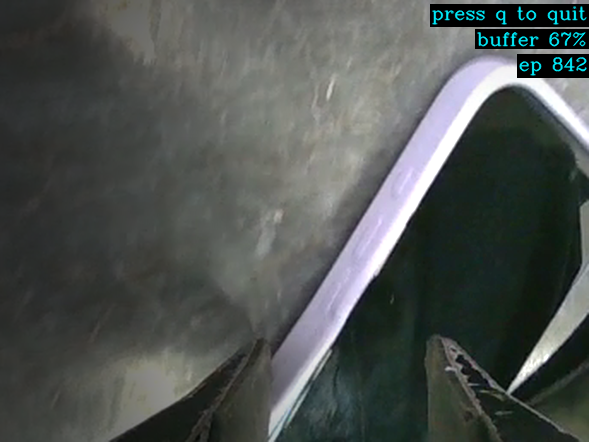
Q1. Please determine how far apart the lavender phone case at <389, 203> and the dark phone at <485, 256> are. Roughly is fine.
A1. 3 cm.

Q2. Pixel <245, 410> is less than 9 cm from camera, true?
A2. No.

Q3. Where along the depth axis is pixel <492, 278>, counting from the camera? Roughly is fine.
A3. 17 cm.

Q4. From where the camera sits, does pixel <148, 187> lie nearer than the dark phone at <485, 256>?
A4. Yes.

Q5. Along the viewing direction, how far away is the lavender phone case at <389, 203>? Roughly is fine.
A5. 15 cm.

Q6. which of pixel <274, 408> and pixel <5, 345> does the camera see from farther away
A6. Pixel <274, 408>.

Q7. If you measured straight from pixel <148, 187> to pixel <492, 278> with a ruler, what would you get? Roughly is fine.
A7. 9 cm.

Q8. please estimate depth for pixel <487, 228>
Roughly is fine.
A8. 16 cm.

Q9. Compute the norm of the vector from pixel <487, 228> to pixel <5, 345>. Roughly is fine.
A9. 11 cm.

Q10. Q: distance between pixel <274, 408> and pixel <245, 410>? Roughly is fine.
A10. 4 cm.

